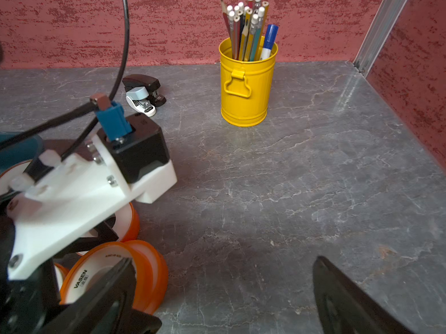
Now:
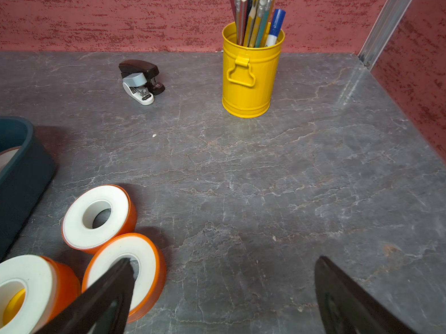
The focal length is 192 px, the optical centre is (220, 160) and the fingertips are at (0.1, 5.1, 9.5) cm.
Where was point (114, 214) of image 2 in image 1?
[119, 222]
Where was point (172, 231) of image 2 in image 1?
[173, 238]
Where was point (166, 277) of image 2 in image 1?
[168, 282]
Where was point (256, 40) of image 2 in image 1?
[250, 54]
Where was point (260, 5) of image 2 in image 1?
[252, 24]
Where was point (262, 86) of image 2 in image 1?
[258, 96]
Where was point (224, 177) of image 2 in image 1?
[224, 184]
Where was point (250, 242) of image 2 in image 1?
[249, 247]
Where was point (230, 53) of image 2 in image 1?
[227, 67]
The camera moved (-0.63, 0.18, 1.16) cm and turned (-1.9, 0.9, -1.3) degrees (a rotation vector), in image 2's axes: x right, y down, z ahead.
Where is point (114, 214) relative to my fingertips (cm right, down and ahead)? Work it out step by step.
Same point in image 1: (119, 222)
Lens distortion: small
With the camera's turn undone = (119, 222) rotated by (1.9, -0.9, 1.3) degrees = (115, 213)
Shift in x = 115 - 114 = 1 px, too small to triangulate
Depth by eye ≈ 21.6 cm
Right of the camera ≈ -11.9 cm
Down from the camera ≈ 5.8 cm
From the fingertips = (right, down, depth) - fingertips = (-11.9, 5.8, 21.6) - (0.1, 5.1, 9.5) = (-12.0, 0.7, 12.1) cm
If I closed now, would that point be between the fingertips? no
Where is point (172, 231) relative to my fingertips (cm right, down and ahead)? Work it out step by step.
Same point in image 1: (173, 238)
Lens distortion: small
With the camera's turn undone = (173, 238) rotated by (1.9, -0.9, 1.3) degrees = (169, 230)
Shift in x = 169 - 172 = -3 px, too small to triangulate
Depth by eye ≈ 23.0 cm
Right of the camera ≈ -5.8 cm
Down from the camera ≈ 8.0 cm
From the fingertips = (right, down, depth) - fingertips = (-5.8, 8.0, 23.0) - (0.1, 5.1, 9.5) = (-5.9, 2.9, 13.5) cm
If I closed now, would that point be between the fingertips? no
